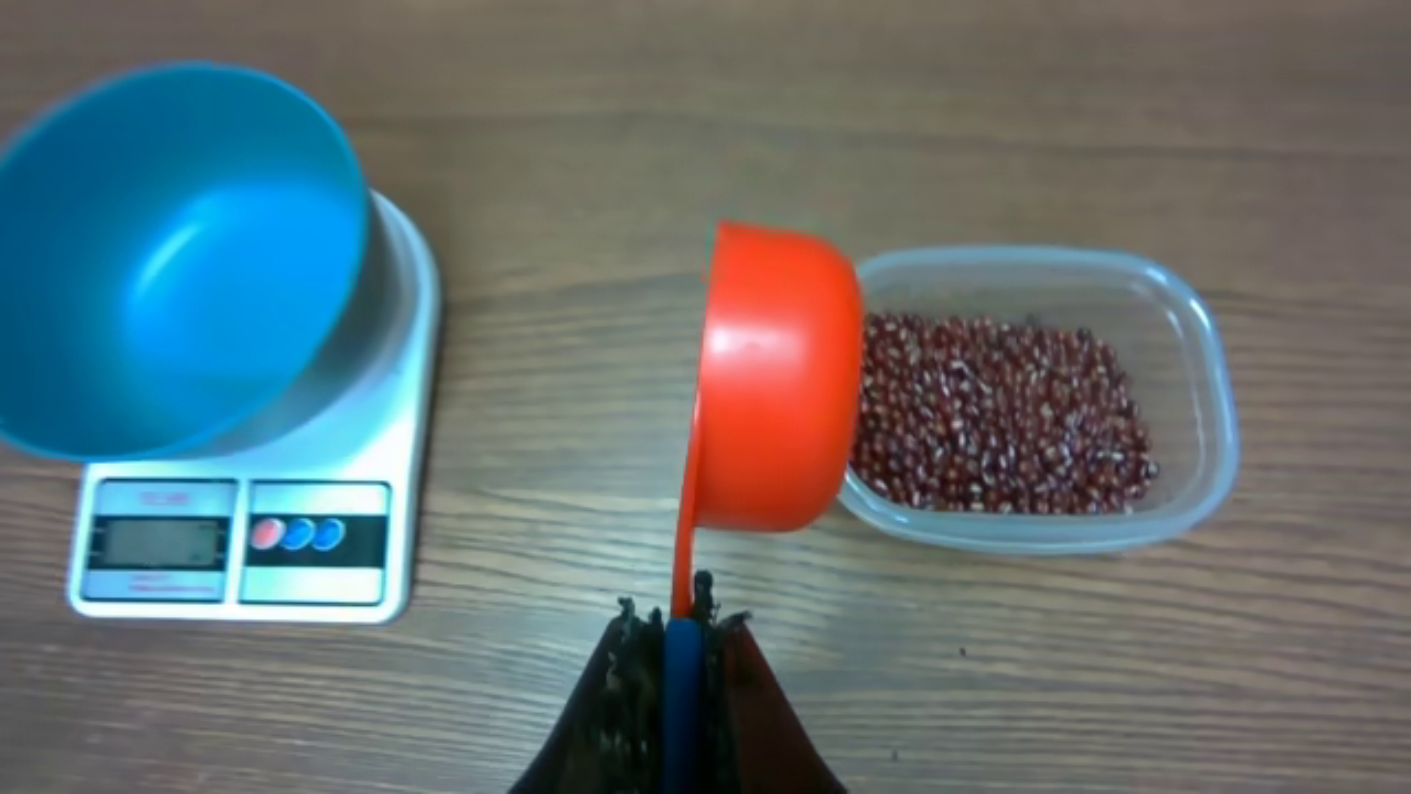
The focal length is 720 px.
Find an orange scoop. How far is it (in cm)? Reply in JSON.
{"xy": [781, 340], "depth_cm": 12.2}
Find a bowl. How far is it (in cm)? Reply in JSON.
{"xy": [1105, 290], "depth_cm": 29.9}
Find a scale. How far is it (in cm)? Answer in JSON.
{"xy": [261, 532], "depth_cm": 32.2}
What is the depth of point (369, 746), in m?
0.313
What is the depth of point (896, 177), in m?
0.386
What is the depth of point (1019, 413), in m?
0.298
